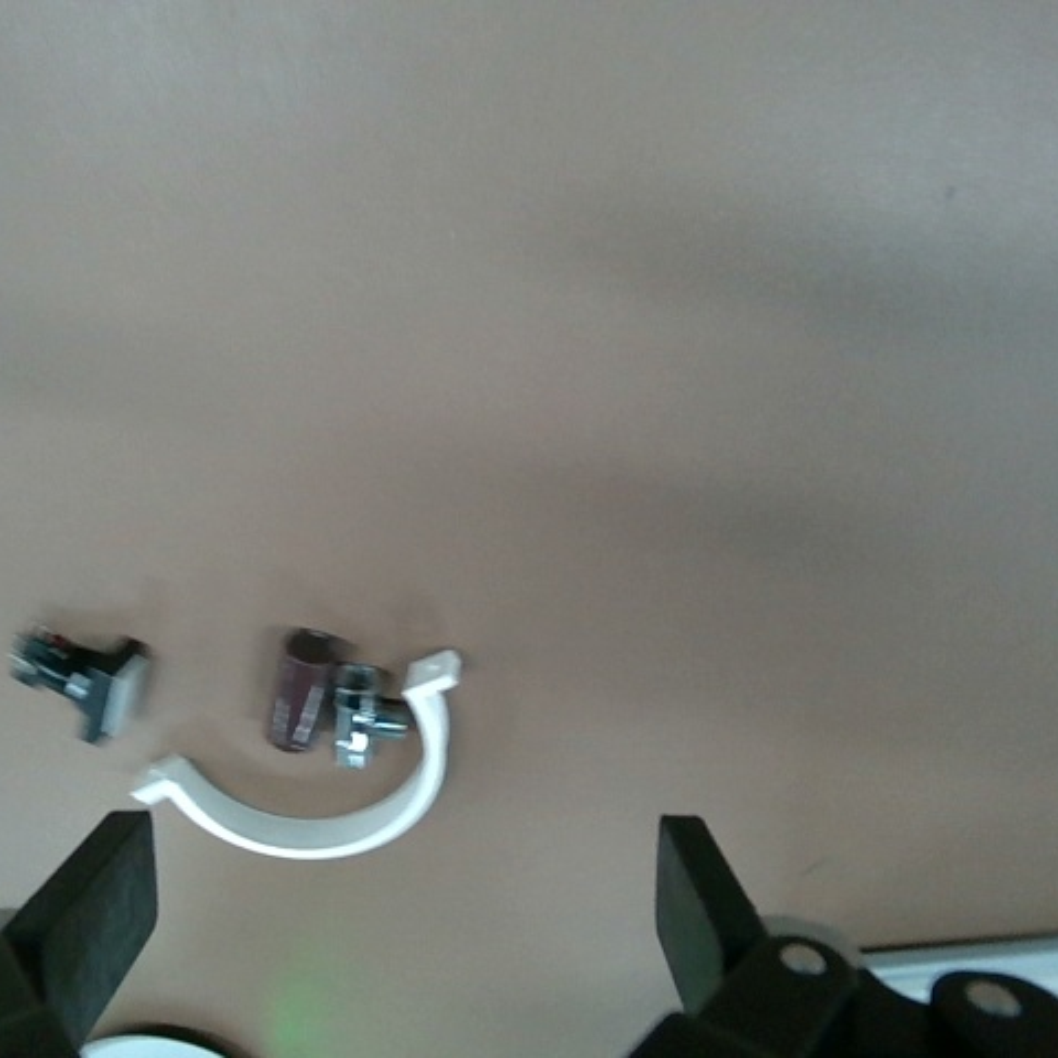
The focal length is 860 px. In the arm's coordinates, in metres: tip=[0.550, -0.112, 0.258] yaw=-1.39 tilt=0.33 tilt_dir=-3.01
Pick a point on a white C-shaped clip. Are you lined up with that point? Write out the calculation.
White C-shaped clip: at (333, 840)
Going straight down, the gripper lands at: (443, 444)
Offset right in the image: about -0.071 m
Offset up in the image: about -0.242 m
Image right, in the arm's axes = (cos(yaw), sin(yaw)) = (cos(-1.39), sin(-1.39)) = (0.180, -0.984)
Image up, in the arm's axes = (-sin(yaw), cos(yaw)) = (0.984, 0.180)
Move = offset right * image right + offset up * image up = -0.071 * (0.180, -0.984) + (-0.242) * (0.984, 0.180) = (-0.251, 0.026) m
Target = tip + move = (0.550, -0.112) + (-0.251, 0.026) = (0.299, -0.086) m
Distance to move = sqrt((-0.251)^2 + 0.026^2) = 0.252 m
Lined up (within 0.02 m)? 0.252 >= 0.02, so no
